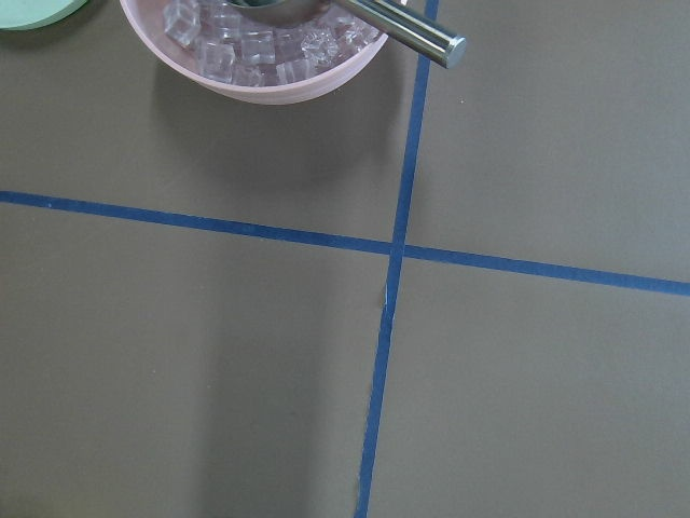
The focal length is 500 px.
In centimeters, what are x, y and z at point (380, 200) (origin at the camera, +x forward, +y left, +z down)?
(40.2, -2.7, -4.6)

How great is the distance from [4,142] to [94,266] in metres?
0.133

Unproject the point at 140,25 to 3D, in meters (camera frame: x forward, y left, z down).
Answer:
(0.327, 0.135, -0.153)

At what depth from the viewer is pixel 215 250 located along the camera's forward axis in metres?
0.405

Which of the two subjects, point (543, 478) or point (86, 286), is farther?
point (86, 286)

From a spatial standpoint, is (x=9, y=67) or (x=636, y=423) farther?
(x=9, y=67)

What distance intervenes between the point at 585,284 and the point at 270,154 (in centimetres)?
27.2

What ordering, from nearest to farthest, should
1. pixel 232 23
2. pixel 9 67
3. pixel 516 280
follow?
pixel 232 23 < pixel 516 280 < pixel 9 67

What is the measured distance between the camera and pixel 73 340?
0.405 meters

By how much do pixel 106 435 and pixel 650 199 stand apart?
471 millimetres

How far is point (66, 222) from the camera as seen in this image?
41.2cm

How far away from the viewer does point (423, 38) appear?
0.284 meters

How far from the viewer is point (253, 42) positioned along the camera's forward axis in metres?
0.362

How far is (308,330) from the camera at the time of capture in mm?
397

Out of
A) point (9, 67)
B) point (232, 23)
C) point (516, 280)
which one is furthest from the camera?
point (9, 67)

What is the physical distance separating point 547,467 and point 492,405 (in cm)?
6.2

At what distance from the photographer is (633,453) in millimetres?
379

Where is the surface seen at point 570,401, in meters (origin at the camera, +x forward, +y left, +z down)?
(0.384, -0.173, 0.111)

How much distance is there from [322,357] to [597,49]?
0.333 metres

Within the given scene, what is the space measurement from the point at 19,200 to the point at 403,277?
32.6cm

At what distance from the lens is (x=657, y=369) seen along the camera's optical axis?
38.3cm

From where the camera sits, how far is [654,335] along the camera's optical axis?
0.385m

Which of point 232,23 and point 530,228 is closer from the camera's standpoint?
point 232,23
